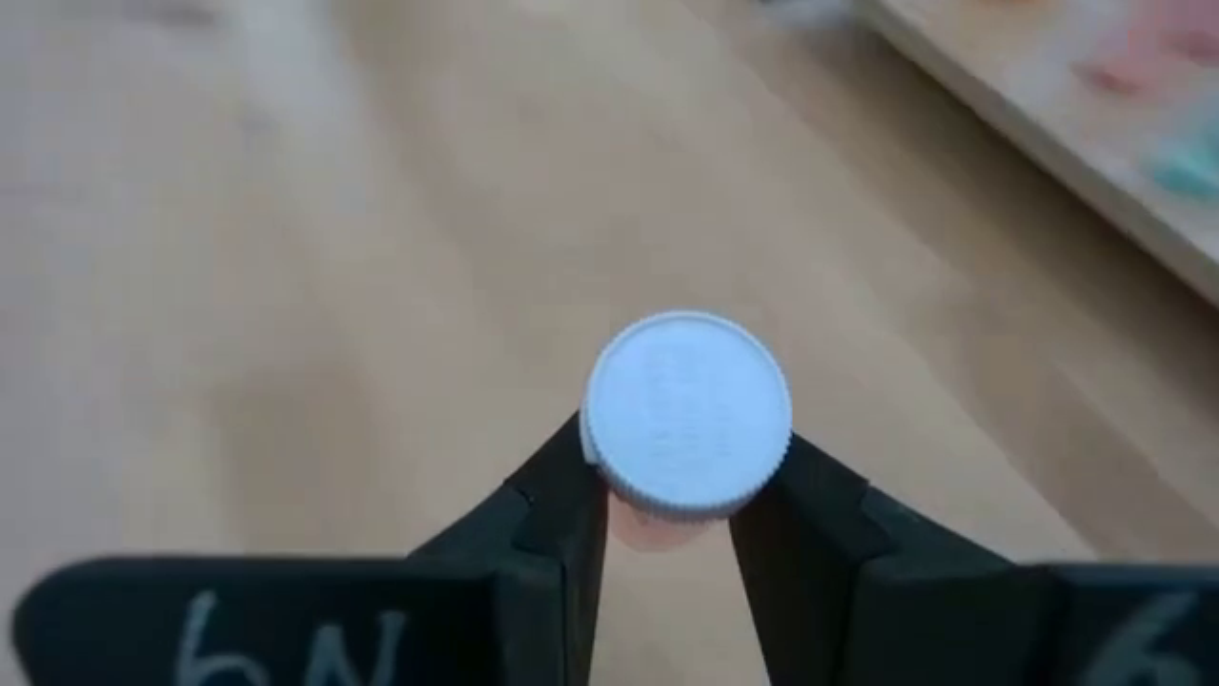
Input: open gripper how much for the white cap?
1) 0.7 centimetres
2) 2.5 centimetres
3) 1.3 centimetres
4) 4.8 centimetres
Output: 2
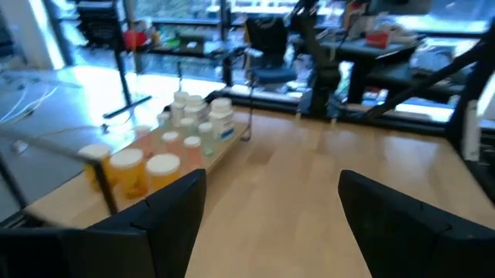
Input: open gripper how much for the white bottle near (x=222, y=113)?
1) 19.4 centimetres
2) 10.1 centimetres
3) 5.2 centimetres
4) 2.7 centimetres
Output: 3
